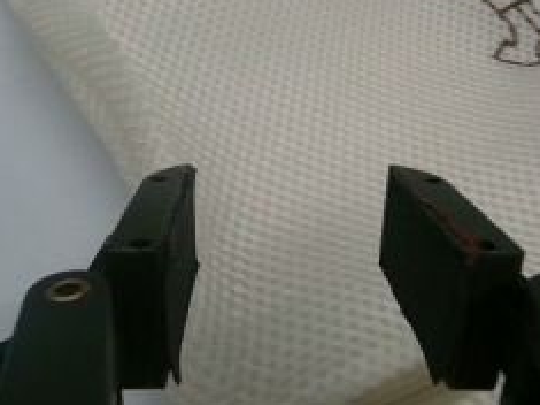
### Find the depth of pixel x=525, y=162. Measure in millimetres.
177 millimetres.

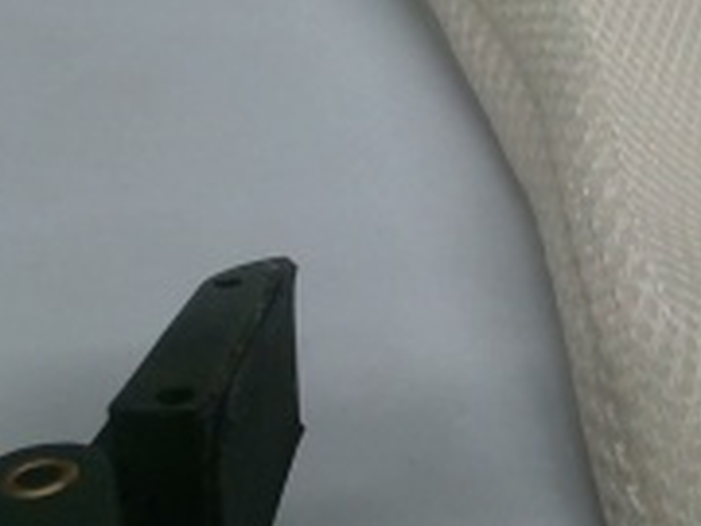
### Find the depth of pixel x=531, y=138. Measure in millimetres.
165 millimetres.

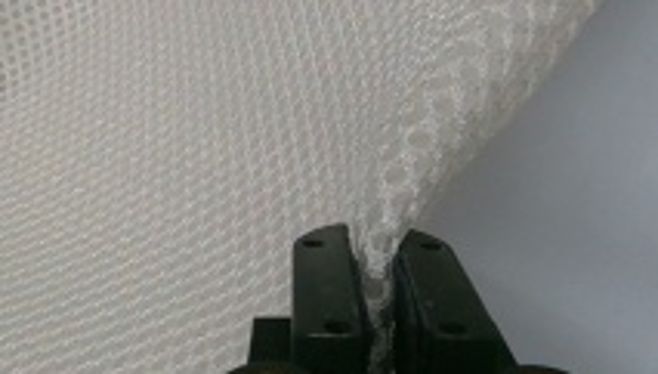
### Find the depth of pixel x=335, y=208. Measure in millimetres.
143 millimetres.

